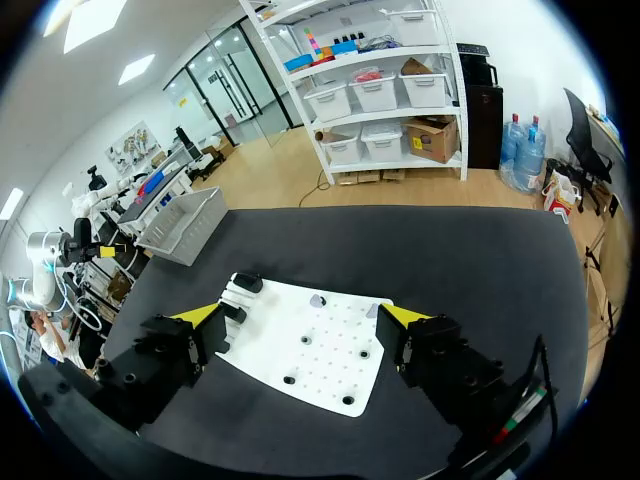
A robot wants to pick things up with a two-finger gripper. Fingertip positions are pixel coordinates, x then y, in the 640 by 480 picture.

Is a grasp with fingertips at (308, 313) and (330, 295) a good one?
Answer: Yes

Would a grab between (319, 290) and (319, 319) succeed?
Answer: Yes

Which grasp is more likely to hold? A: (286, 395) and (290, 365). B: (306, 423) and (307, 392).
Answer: A

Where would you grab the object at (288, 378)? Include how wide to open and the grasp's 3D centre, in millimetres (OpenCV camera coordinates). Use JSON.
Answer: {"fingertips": [[287, 391], [293, 369]], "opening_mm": 32, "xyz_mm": [-22, 188, 222]}

